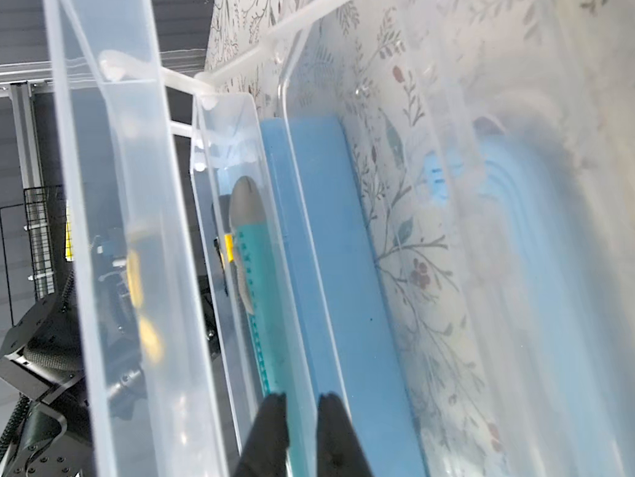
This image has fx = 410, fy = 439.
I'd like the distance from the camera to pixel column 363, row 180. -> 26 cm
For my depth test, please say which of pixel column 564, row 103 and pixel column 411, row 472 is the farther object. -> Pixel column 411, row 472
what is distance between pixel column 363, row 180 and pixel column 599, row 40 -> 16 cm
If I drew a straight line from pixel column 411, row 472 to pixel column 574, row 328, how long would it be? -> 15 cm
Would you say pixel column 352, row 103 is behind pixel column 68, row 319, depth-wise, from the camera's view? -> No
